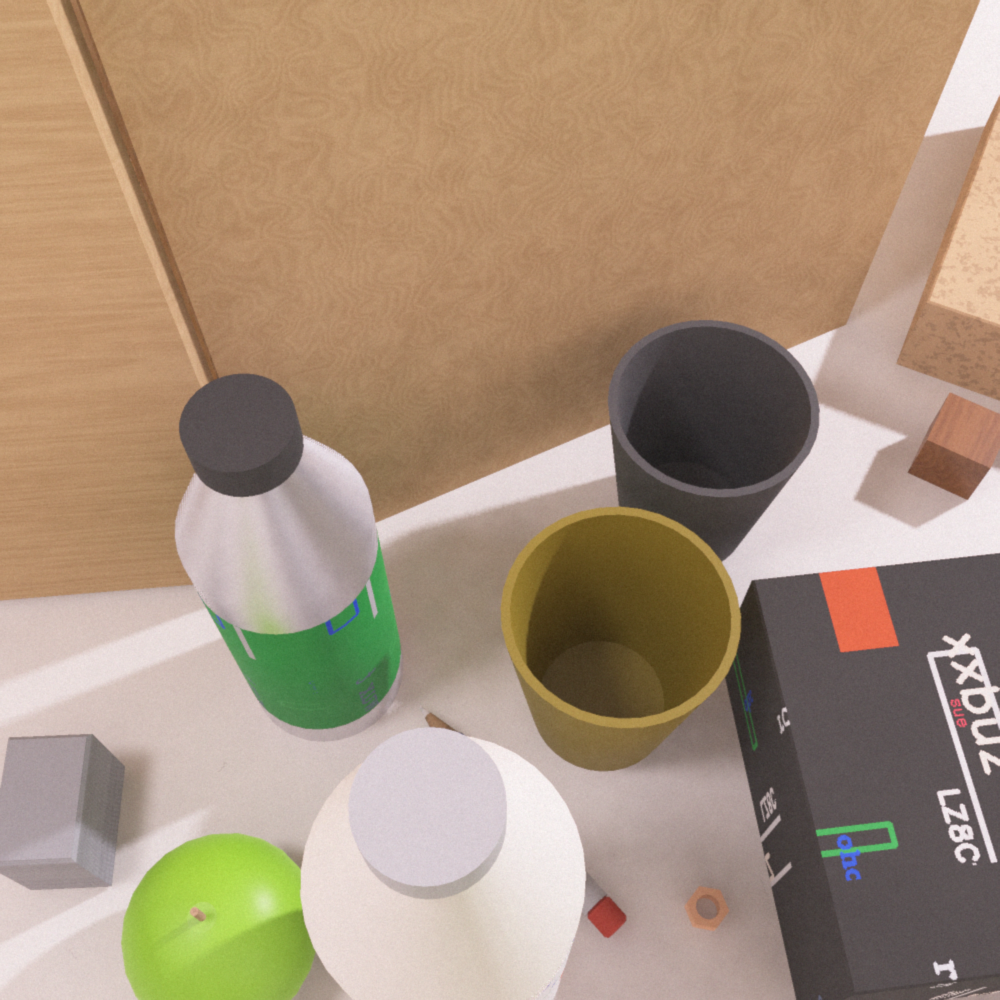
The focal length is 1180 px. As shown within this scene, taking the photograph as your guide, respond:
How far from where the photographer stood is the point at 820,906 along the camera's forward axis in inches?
14.19

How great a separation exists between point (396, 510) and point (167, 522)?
0.099m

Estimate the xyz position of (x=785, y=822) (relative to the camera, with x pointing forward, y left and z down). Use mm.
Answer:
(390, -94, 107)

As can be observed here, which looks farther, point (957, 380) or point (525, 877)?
point (957, 380)

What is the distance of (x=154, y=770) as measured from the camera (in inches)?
17.33

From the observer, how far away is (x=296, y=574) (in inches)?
13.03

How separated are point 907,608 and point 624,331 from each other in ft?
0.482

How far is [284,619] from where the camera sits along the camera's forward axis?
1.126ft

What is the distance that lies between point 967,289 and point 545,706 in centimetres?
26.4

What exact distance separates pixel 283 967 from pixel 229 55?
264mm

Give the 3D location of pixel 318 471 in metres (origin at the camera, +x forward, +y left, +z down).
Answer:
(0.327, 0.050, -0.008)

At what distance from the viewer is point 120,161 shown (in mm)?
283

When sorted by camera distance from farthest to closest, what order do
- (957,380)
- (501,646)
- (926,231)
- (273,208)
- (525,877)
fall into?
(926,231)
(957,380)
(501,646)
(273,208)
(525,877)

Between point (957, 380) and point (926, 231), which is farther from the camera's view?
point (926, 231)

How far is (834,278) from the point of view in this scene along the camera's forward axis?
1.629 feet

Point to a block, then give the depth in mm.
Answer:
(59, 812), 390 mm

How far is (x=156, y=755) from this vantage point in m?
0.443

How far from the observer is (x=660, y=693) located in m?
0.450
